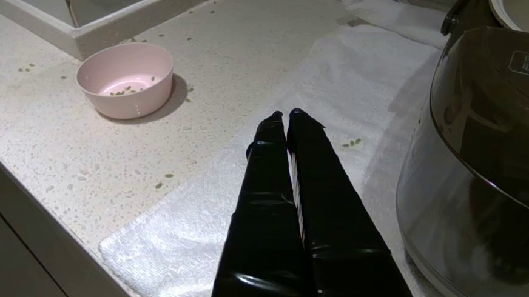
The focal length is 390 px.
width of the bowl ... 0.120 m
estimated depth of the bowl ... 0.536 m
